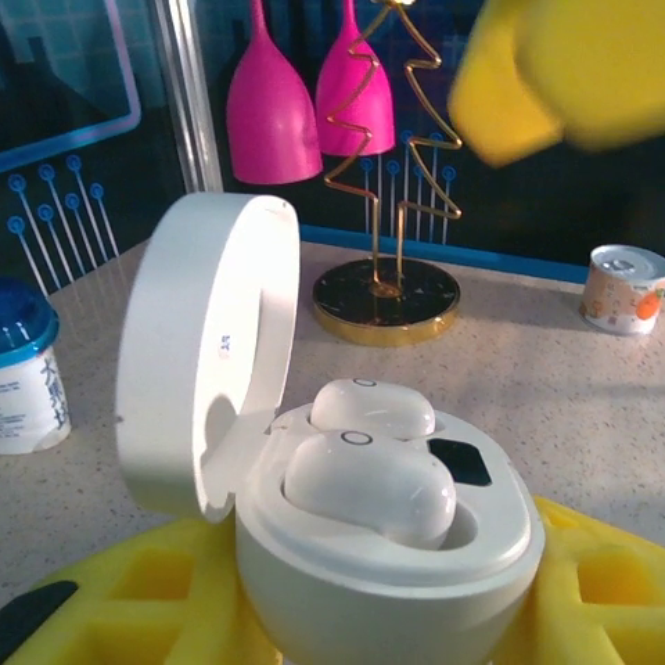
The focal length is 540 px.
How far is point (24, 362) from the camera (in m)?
0.356
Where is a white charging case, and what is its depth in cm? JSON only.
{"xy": [387, 568], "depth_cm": 5.2}
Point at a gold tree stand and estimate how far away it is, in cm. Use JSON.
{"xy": [387, 297], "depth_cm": 55.5}
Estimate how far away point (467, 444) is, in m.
0.085
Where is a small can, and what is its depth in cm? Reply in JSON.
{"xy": [628, 290], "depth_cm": 50.2}
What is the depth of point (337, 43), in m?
0.512
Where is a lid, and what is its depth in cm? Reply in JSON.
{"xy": [201, 360], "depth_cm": 5.0}
